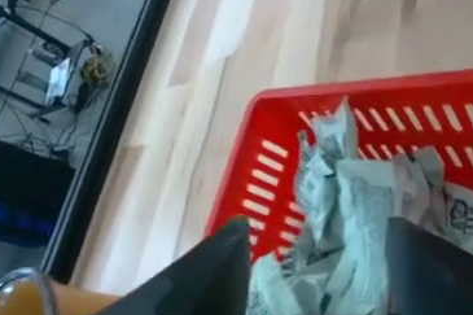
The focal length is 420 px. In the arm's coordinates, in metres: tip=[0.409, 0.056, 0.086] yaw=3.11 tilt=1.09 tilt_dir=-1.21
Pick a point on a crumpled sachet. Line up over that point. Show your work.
Crumpled sachet: pixel (345, 230)
Going straight down, the gripper lands at: (363, 263)
Error right in the image: about -0.005 m
Error up in the image: about 0.013 m
Image right, in the arm's axes = (cos(yaw), sin(yaw)) = (cos(3.11), sin(3.11)) = (-1.000, 0.032)
Image up, in the arm's axes = (-sin(yaw), cos(yaw)) = (-0.032, -1.000)
Move = error right * image right + error up * image up = -0.005 * (-1.000, 0.032) + 0.013 * (-0.032, -1.000) = (0.005, -0.013) m
New position = tip + move = (0.409, 0.056) + (0.005, -0.013) = (0.414, 0.043) m
Length of the move = sqrt(0.005^2 + (-0.013)^2) = 0.014 m
Lined up to begin with (within 0.02 m)? 0.014 < 0.02, so yes
